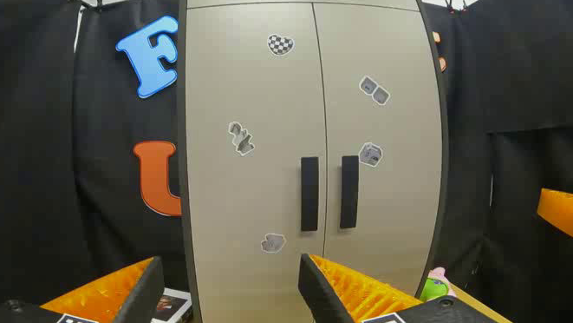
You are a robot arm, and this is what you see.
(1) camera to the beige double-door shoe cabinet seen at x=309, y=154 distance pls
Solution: The depth is 48.9 cm.
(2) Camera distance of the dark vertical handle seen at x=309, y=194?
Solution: Close to 47.9 cm.
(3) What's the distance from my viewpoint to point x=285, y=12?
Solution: Estimated at 46.6 cm.
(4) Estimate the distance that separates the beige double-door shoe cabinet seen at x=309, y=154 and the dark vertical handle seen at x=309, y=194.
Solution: Looks like 7.7 cm.
